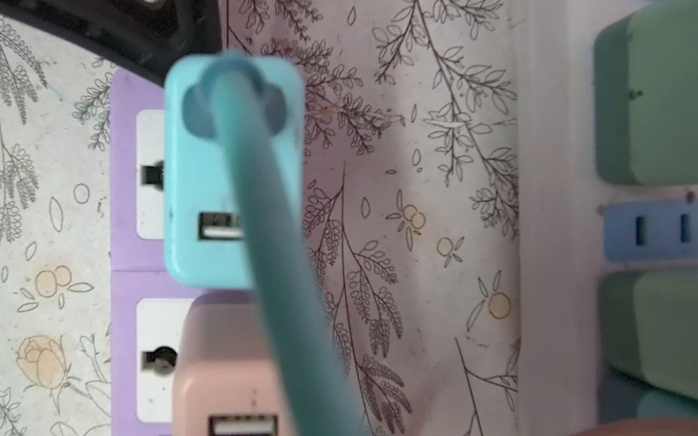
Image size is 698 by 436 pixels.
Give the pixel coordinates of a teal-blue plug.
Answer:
[219, 178]

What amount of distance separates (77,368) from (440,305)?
0.429ft

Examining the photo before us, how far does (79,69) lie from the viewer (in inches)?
5.41

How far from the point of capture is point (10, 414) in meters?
0.139

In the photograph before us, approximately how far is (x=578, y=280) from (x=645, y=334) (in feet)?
0.065

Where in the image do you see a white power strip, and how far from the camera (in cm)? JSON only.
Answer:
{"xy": [570, 93], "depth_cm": 14.7}

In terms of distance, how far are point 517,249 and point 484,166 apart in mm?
30

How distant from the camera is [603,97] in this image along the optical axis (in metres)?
0.142

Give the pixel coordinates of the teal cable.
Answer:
(274, 304)

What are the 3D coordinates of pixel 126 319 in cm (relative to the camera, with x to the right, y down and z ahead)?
(-6.3, 2.7, 11.8)

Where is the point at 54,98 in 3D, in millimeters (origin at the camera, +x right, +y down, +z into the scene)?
(-100, -38, 136)

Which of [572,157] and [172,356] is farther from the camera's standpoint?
[572,157]

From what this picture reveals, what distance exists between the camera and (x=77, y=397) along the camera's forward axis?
5.69 inches

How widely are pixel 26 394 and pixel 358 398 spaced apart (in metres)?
0.119

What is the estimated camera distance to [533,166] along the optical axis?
6.34 inches

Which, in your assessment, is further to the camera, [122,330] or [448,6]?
[448,6]

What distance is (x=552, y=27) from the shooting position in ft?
0.494

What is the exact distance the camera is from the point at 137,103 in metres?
0.115

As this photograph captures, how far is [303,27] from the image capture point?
0.155 metres

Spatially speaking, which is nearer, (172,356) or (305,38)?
(172,356)
